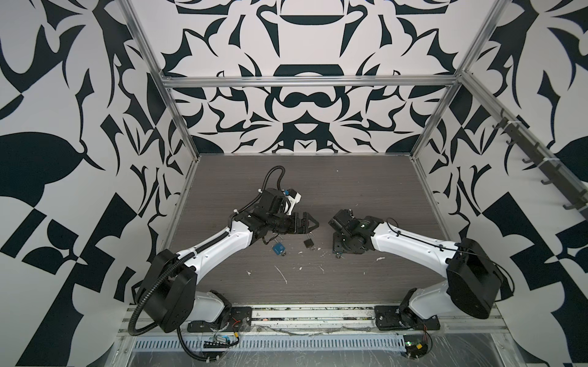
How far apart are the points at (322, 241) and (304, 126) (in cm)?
57.2
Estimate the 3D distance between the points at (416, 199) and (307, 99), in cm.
67.8
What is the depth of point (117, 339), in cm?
72.0
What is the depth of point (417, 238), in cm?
52.5
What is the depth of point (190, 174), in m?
1.225
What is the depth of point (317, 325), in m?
0.749
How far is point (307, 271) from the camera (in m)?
0.862
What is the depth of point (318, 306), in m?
0.792
